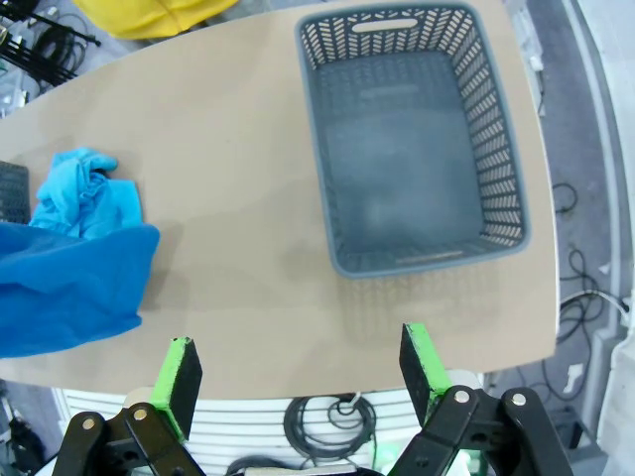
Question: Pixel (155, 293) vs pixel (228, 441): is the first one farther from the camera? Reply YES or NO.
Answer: NO

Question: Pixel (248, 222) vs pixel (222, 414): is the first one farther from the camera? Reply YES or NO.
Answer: NO

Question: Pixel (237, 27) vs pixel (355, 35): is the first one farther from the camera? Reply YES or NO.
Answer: YES

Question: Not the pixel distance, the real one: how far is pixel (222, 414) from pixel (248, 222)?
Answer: 43.5 cm

